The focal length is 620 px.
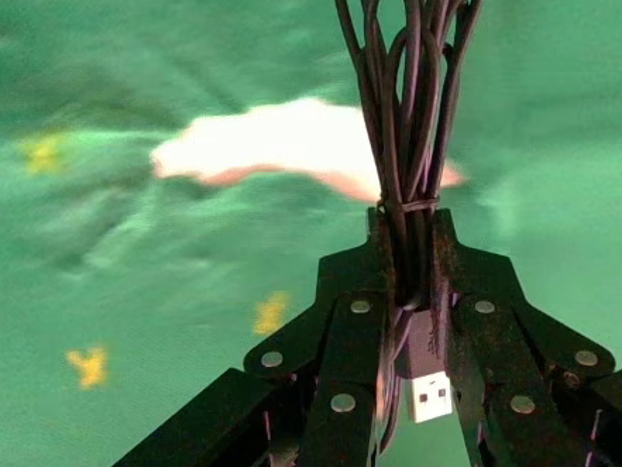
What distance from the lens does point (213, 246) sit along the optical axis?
8.55 inches

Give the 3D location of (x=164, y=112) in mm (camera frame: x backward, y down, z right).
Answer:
(-207, -40, -48)

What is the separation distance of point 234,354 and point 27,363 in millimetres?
69

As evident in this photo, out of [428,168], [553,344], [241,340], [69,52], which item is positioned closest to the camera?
[553,344]

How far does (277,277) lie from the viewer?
222 mm

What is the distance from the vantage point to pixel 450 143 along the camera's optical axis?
8.66 inches

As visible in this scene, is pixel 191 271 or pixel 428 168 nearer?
pixel 428 168

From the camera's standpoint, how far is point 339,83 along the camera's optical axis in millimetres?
212

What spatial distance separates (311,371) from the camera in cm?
10.3

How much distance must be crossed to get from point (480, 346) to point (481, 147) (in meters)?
0.136

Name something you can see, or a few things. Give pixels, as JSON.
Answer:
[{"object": "bundled thin mouse cable", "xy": [408, 43]}, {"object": "USB plug", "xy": [432, 394]}]

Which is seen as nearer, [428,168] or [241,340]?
[428,168]

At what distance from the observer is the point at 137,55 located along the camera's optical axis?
0.668 ft

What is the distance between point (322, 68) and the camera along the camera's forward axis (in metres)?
0.211

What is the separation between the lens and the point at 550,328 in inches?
4.17

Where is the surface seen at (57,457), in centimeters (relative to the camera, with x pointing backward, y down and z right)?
(-22.4, 7.8, -8.8)

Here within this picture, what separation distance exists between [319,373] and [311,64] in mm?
140

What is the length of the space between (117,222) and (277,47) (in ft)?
0.260
